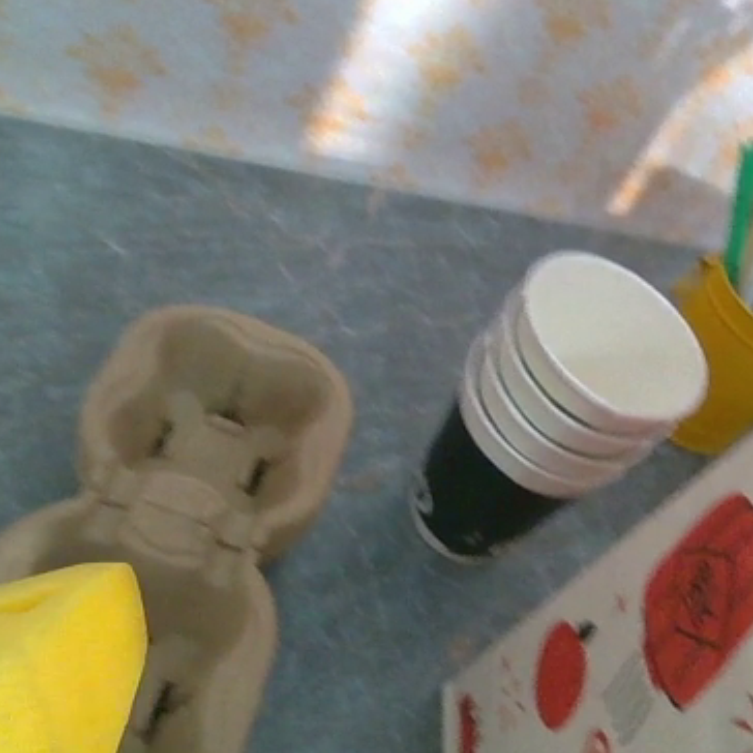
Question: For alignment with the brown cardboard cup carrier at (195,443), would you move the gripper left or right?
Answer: Should be left.

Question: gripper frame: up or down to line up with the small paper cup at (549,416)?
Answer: To aim directly at the small paper cup at (549,416), the end effector must shift, in its own frame, down.

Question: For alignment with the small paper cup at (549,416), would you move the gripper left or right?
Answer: Should be right.

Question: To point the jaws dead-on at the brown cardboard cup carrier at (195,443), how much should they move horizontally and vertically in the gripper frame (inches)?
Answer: Move the gripper 4.9 inches left and 6.1 inches down.

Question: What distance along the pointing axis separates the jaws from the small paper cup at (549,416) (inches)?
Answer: It's 8.1 inches.

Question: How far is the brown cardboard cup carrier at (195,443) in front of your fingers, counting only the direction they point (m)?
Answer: 0.242 meters forward.

